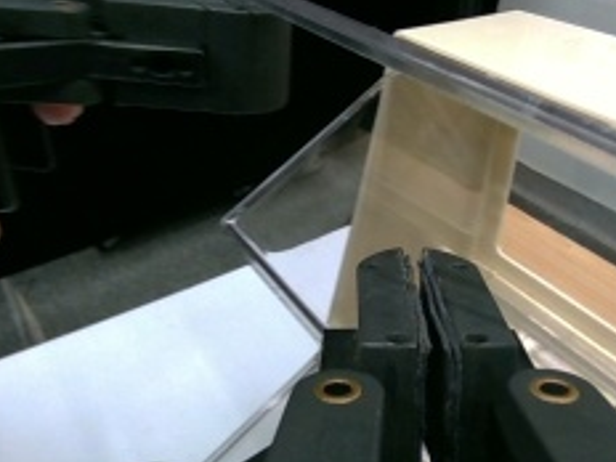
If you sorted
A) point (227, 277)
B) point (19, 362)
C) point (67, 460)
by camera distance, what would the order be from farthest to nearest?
point (227, 277), point (19, 362), point (67, 460)

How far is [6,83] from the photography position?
12.5 centimetres

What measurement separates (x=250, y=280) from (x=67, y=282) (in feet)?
3.832

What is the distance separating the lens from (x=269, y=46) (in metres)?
0.134

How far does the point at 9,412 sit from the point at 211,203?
1303 millimetres

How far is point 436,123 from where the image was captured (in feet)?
0.748

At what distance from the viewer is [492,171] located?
25.2 cm

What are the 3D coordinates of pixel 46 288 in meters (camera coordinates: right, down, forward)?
(-0.646, 0.144, 1.495)

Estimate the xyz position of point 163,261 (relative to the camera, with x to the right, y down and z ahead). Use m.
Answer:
(-0.379, 0.083, 1.574)

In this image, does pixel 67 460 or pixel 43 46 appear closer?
pixel 43 46

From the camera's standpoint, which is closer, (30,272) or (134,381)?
(134,381)

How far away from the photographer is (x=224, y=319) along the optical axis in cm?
45.3

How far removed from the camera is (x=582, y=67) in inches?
6.71

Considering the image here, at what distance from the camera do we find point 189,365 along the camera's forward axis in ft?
1.364

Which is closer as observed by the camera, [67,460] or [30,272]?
[67,460]

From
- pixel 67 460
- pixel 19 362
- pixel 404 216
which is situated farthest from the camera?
pixel 19 362

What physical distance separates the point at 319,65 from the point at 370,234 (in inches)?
55.59

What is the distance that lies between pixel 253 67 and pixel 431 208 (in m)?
0.134

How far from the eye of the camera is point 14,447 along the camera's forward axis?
1.202 feet

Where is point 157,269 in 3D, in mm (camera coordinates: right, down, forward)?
(-388, 103, 1553)

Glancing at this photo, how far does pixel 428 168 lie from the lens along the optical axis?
0.237 metres

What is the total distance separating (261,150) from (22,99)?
5.021 ft

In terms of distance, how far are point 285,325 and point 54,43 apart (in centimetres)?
34.0
